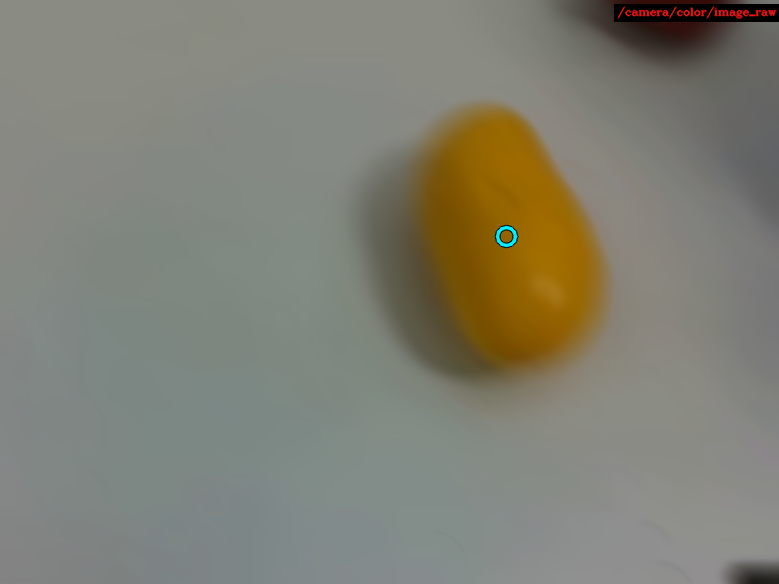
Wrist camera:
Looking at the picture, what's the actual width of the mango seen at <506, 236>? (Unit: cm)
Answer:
approx. 5.8 cm
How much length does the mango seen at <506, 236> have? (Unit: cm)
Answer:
approx. 10.4 cm
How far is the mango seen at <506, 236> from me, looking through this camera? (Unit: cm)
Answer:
approx. 35.9 cm
